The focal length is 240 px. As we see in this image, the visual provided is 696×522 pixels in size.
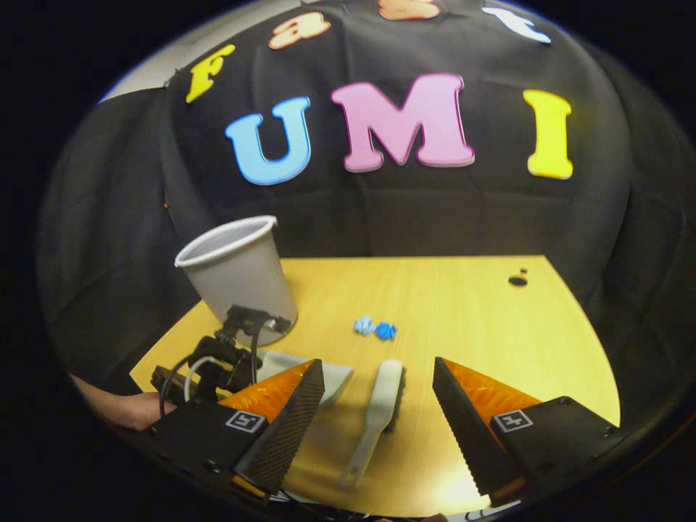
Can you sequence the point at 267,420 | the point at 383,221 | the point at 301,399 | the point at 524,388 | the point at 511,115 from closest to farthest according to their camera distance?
1. the point at 267,420
2. the point at 301,399
3. the point at 524,388
4. the point at 511,115
5. the point at 383,221

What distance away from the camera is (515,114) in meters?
0.330

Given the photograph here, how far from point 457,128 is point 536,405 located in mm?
583

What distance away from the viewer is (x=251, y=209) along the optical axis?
733 mm

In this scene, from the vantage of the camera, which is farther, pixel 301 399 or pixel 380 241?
pixel 380 241

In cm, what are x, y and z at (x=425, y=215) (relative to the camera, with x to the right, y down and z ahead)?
(20.1, -13.7, 57.7)

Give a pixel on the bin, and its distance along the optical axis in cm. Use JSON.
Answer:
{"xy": [237, 272], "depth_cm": 35.4}

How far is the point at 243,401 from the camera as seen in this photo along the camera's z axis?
0.084 meters

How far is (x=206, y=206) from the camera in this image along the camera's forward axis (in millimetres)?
793

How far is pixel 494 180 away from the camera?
456 millimetres

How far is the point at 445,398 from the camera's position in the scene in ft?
0.337

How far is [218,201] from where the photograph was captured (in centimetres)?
75.9

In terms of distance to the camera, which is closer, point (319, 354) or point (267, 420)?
point (267, 420)

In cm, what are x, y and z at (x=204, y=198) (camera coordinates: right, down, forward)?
(-58.3, -28.4, 77.0)

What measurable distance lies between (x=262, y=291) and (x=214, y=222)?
2.048 feet

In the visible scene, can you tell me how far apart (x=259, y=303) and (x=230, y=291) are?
0.062 metres

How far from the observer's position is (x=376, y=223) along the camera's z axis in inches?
24.99

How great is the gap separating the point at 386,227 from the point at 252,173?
46.8 centimetres

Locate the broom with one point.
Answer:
(379, 406)

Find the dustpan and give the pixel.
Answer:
(335, 377)
